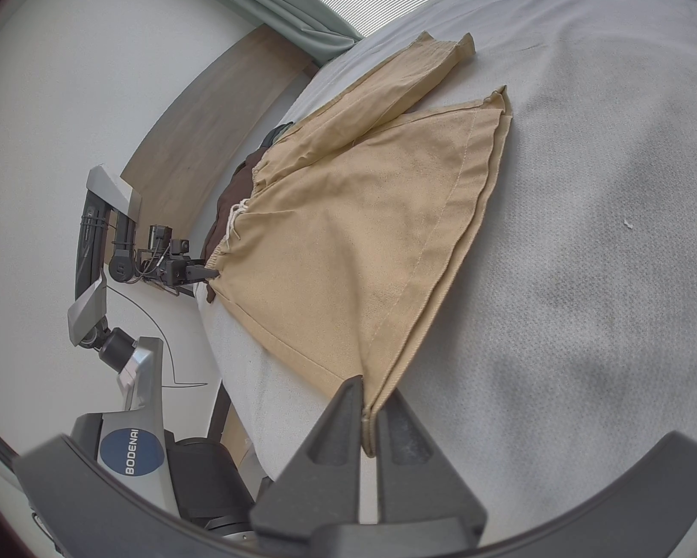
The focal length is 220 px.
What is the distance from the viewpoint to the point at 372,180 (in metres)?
0.176

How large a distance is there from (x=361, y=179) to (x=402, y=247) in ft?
0.306

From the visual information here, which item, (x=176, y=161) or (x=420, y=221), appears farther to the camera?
(x=176, y=161)

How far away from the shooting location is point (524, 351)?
0.073m

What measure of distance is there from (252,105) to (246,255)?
104.4 cm

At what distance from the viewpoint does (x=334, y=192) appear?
210mm

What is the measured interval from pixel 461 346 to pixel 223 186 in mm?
1101

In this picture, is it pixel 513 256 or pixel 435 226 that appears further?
pixel 435 226

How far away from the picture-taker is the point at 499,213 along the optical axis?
3.90 inches

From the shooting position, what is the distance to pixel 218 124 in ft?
2.650

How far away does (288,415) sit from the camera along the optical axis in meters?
0.165

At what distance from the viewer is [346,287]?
153 millimetres

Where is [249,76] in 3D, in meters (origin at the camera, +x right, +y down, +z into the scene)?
(-0.535, -1.017, 0.821)

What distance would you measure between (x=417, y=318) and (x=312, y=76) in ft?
5.103

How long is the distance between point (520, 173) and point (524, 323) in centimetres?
8.3

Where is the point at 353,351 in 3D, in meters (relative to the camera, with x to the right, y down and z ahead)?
(0.003, 0.043, 0.130)

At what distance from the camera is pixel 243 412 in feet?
0.733

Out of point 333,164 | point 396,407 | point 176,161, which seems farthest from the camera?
point 176,161

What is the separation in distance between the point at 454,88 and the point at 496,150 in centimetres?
13.2

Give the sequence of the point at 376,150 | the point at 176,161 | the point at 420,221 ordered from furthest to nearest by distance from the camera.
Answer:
the point at 176,161
the point at 376,150
the point at 420,221

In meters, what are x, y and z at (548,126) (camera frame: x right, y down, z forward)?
(0.123, -0.093, 0.085)

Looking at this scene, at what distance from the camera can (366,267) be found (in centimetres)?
13.7
